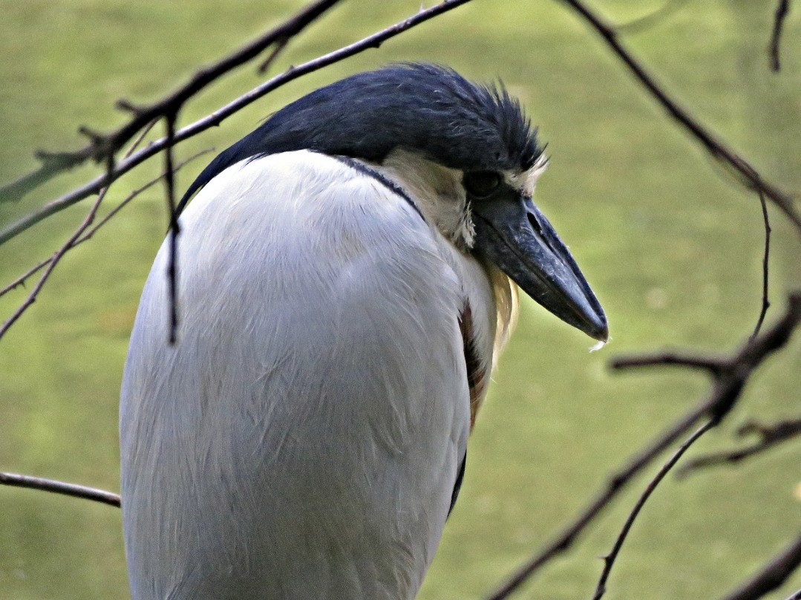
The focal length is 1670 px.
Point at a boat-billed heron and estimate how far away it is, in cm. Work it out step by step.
Location: (332, 341)
Endpoints: (196, 597), (468, 84)
Size in pixels = sqrt((468 - 196)^2 + (597 - 84)^2) = 581 px
Real size ≈ 28.1 cm
Depth = focal length * real size / size in pixels = 1670 * 28.1 / 581 = 80.8 cm
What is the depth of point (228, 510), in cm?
78.8
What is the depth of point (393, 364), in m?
0.803
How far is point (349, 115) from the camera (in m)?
0.864
